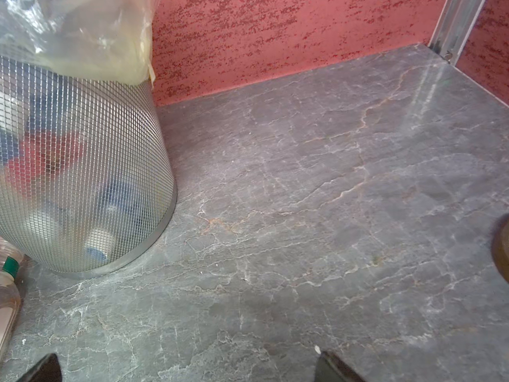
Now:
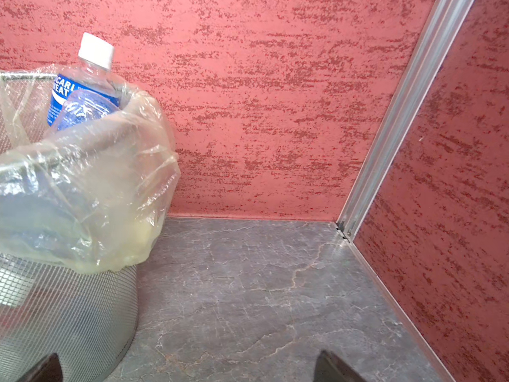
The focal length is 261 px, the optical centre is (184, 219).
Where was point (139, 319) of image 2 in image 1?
[178, 193]
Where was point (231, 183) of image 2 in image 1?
[270, 26]
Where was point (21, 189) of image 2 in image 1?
out of view
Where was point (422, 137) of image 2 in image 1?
out of view
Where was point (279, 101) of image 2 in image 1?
out of view
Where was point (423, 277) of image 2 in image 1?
out of view
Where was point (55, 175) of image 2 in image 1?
out of view
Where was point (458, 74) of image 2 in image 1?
out of view
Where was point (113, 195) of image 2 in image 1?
out of view
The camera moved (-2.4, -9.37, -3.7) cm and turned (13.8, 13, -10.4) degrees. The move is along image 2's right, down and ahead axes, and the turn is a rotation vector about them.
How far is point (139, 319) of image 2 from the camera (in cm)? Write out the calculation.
In image 1: (178, 193)
Lens distortion: small, but non-square pixels can throw off triangulation
Depth ~ 38.5 cm
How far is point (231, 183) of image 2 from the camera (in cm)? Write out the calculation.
In image 1: (270, 26)
Lens distortion: small, but non-square pixels can throw off triangulation
Depth ~ 56.4 cm
